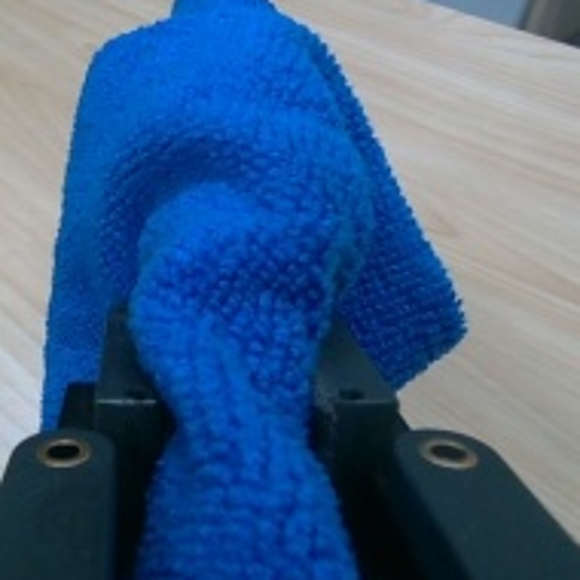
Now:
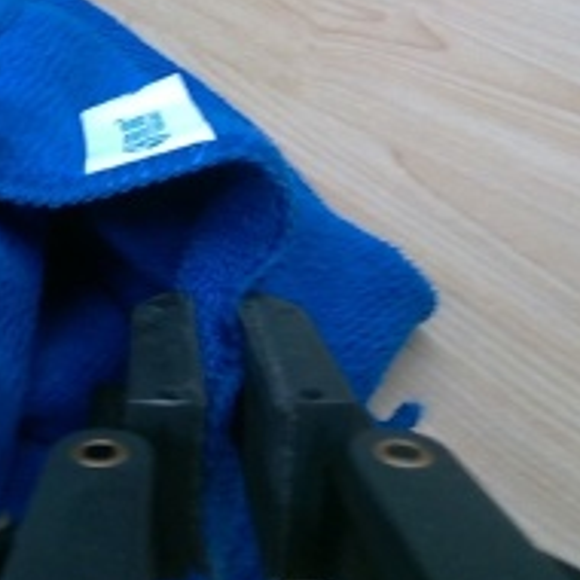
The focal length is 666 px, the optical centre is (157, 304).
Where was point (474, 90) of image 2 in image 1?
[481, 271]
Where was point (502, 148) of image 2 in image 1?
[505, 320]
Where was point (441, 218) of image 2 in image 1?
[465, 373]
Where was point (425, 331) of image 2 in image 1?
hidden
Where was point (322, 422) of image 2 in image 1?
on the gripper
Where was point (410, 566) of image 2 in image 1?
on the gripper
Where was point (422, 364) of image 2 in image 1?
hidden
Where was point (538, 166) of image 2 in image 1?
[533, 336]
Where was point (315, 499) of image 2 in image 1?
on the gripper
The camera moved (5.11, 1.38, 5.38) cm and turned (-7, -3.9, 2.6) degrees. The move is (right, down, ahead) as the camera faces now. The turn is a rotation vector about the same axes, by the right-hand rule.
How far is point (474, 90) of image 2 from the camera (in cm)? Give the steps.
In image 1: (481, 271)
Lens distortion: small
Corrected for the turn = (481, 271) rotated by (7, 3.9, -2.6) degrees = (541, 169)
Parallax in y = 169 - 90 = 79 px
Pixels from centre = 169 - 304 = -135 px
Depth = (focal length * move down - pixels from centre * move ahead) / parallax = (666 * 1.38 - (-135) * 5.38) / 79 = (919.08 - (-726.3)) / 79 = 1645.38 / 79 = 20.8 cm
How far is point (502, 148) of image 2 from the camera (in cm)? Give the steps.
In image 1: (505, 320)
Lens distortion: small
Corrected for the turn = (505, 320) rotated by (7, 3.9, -2.6) degrees = (566, 220)
Parallax in y = 220 - 148 = 72 px
Pixels from centre = 220 - 304 = -84 px
Depth = (focal length * move down - pixels from centre * move ahead) / parallax = (666 * 1.38 - (-84) * 5.38) / 72 = (919.08 - (-451.92)) / 72 = 1371 / 72 = 19.0 cm
